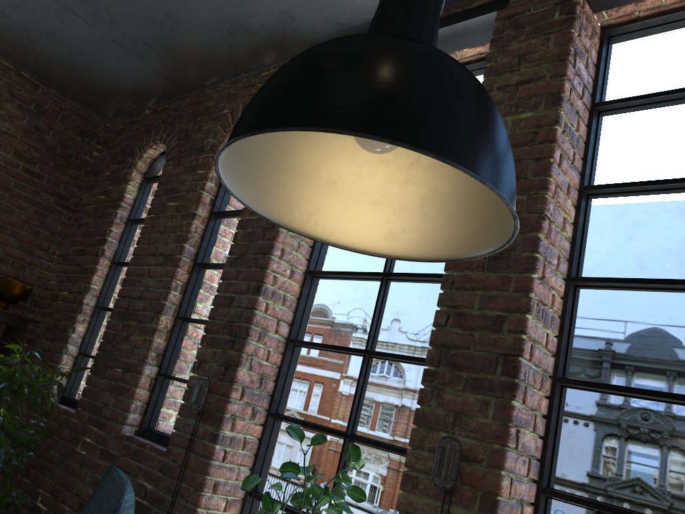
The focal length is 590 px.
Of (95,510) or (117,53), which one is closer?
(95,510)

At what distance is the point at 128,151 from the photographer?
4077 mm

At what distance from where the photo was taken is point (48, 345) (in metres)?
3.73

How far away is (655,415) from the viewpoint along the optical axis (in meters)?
1.83

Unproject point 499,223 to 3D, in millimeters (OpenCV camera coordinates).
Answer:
(278, -61, 1092)

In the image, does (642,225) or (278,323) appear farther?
(278,323)

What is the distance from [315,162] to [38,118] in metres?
3.62

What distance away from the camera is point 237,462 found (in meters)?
2.55

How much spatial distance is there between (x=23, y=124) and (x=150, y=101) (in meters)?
0.93

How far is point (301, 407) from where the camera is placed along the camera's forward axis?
263cm

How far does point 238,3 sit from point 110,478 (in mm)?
2273

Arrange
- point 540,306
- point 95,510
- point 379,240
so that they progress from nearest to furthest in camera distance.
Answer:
1. point 379,240
2. point 540,306
3. point 95,510

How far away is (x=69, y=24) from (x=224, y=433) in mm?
2554

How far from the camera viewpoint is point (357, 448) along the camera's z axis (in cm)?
226

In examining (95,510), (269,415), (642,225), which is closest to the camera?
(642,225)

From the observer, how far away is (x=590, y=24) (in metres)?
2.28

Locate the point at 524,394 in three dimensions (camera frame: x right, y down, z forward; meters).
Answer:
(0.54, 0.41, 1.84)

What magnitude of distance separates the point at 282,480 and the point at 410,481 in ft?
2.80

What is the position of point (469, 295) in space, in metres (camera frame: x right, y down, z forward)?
(0.41, 0.12, 2.00)

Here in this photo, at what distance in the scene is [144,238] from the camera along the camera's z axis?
11.4ft

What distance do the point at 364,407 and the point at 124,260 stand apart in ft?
7.00

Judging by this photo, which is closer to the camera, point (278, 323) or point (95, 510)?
point (95, 510)

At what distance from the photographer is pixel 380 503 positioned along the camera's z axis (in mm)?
2233
